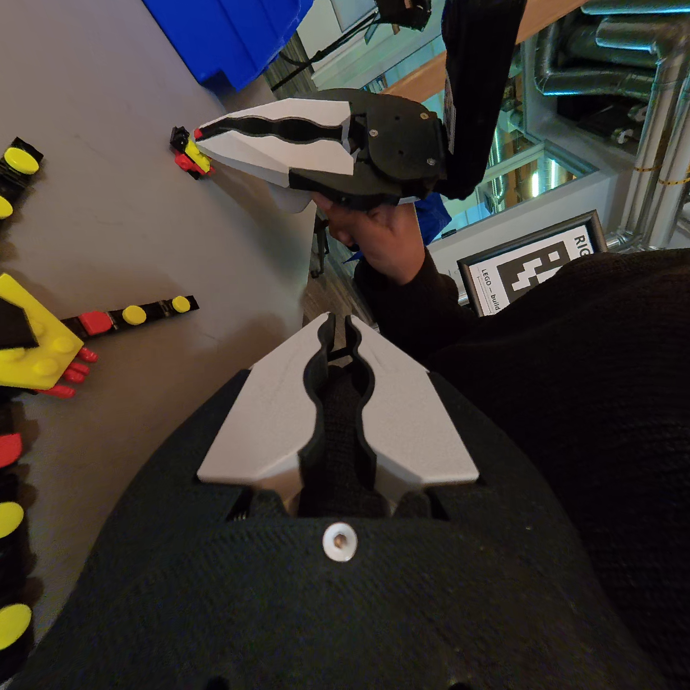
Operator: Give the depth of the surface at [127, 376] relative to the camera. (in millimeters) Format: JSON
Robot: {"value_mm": 118}
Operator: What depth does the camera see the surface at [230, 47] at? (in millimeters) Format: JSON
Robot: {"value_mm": 222}
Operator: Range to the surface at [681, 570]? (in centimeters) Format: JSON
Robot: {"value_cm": 12.1}
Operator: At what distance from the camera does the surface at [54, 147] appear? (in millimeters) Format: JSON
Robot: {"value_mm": 121}
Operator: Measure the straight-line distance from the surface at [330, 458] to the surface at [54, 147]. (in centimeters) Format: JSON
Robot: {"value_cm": 20.9}
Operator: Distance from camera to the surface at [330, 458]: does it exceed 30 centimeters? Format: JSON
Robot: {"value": false}
